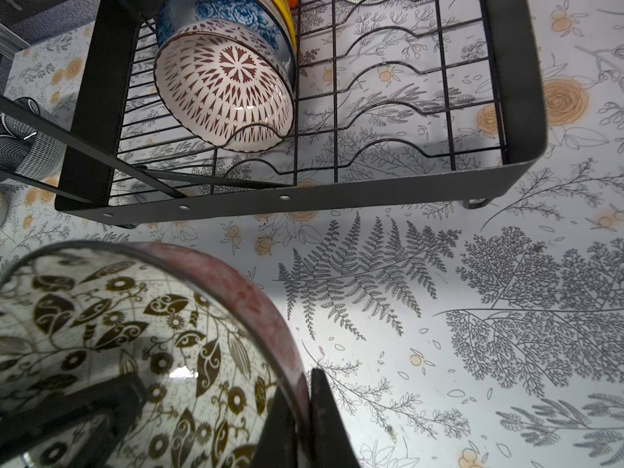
(1) closer one? the floral table cover at pixel (448, 303) / the surface at (192, 321)
Reply in plain English.
Solution: The surface at (192, 321), by the look of it.
(2) i need the depth for the surface at (374, 90)
Reply in plain English.
Solution: Somewhere near 0.256 meters.
(3) Depth-wise, how much farther is the surface at (327, 49) than the surface at (205, 80)? Reply in plain English.
Solution: The surface at (327, 49) is farther by 0.038 meters.
(4) Between the surface at (465, 178) and the surface at (233, 77), what's closest to the camera? Reply in plain English.
Solution: The surface at (465, 178), I think.
(5) what is distance of the surface at (268, 223) to the camera
Reply in plain English.
Solution: Maybe 0.264 meters.
